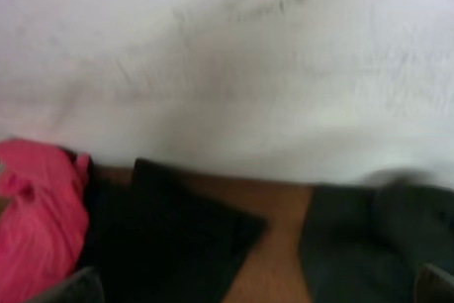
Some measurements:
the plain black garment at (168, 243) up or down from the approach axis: down
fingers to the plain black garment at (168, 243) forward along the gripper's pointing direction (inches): 6.1
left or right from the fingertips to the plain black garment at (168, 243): left
